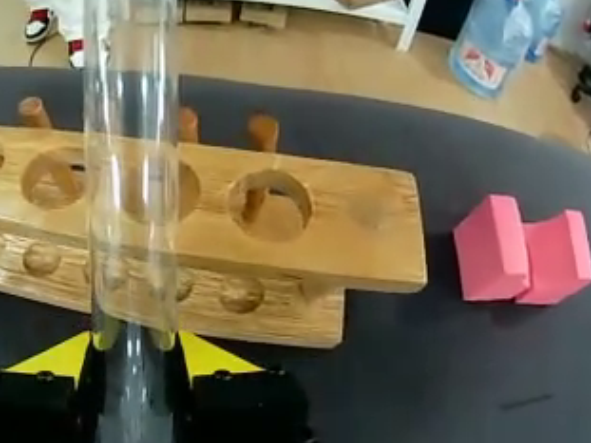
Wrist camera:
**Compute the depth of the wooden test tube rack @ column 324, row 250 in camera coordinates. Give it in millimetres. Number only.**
101

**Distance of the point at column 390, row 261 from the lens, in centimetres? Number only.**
10.4

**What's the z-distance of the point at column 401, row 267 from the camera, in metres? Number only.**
0.104

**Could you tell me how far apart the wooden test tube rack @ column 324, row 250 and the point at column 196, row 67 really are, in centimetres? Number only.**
130.9

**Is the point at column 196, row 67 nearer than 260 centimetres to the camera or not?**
yep

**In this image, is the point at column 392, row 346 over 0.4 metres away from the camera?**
nope

